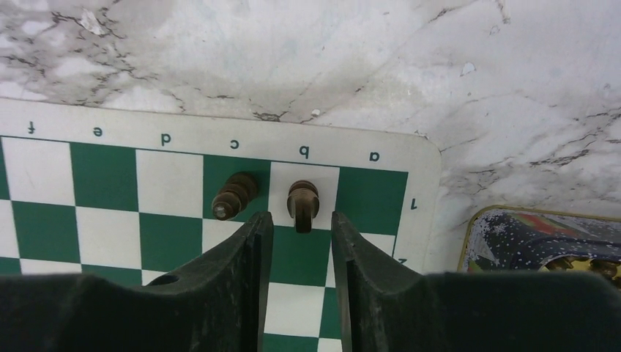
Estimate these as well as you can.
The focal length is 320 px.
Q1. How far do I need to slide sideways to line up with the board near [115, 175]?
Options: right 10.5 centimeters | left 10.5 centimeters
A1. left 10.5 centimeters

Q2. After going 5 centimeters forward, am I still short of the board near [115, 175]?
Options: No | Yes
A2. No

